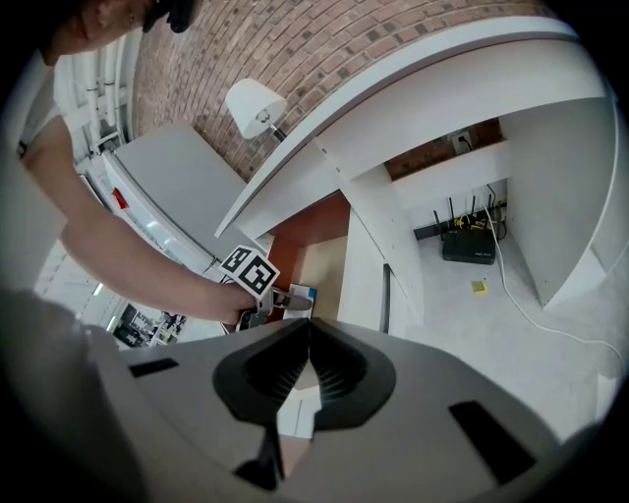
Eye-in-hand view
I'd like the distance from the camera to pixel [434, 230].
677 mm

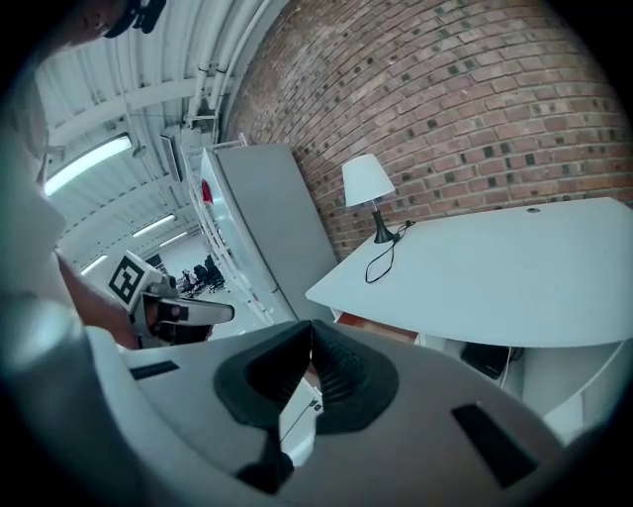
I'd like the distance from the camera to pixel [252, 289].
1147 mm

